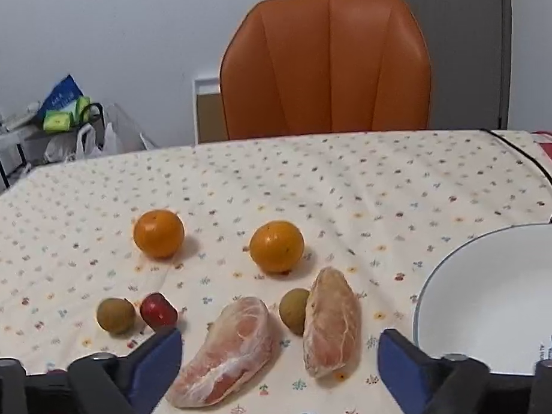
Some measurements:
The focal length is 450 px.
> With image rows numbered from the top starting at zero, is the row number of the small orange @ column 157, row 231 smaller than that of the peeled pomelo segment @ column 237, row 347?
yes
> Scanning the photo from its right edge to its left, does the centre come after or before the small orange @ column 157, row 231?
before
